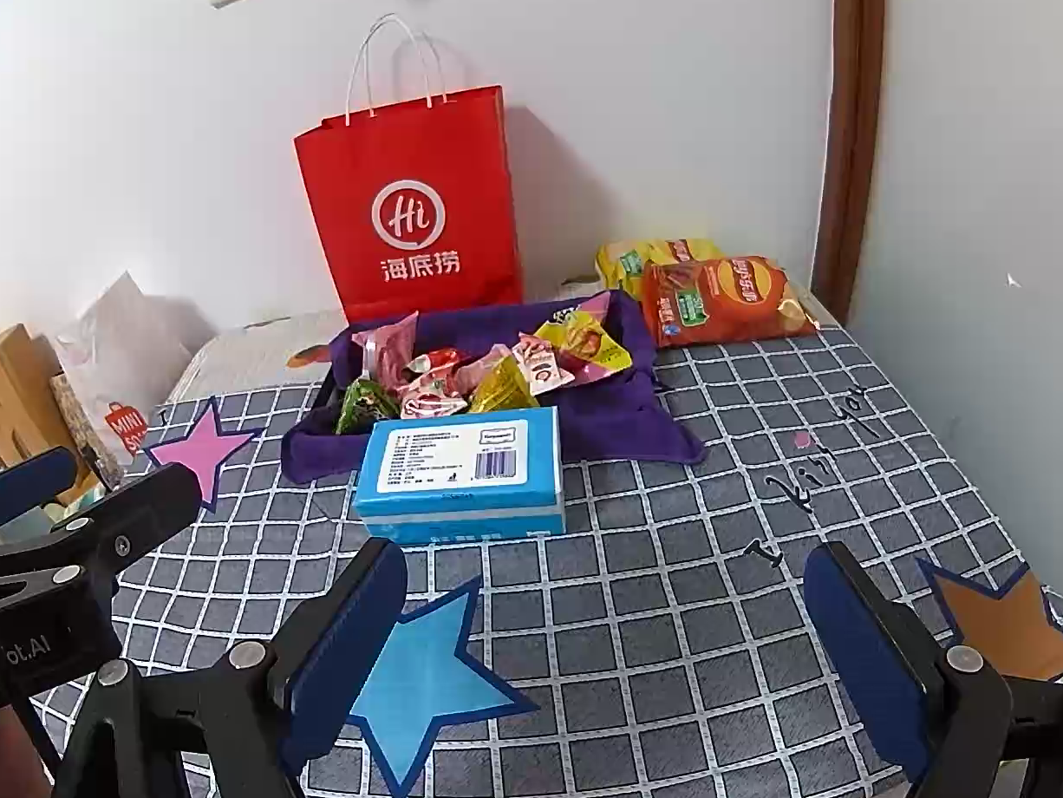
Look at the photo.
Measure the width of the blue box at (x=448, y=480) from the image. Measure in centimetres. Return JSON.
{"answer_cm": 9.8}
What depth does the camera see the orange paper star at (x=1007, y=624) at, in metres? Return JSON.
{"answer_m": 0.293}
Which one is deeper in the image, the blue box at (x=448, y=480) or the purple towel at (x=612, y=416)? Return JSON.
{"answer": "purple towel"}
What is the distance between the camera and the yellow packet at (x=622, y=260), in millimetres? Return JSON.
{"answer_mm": 640}
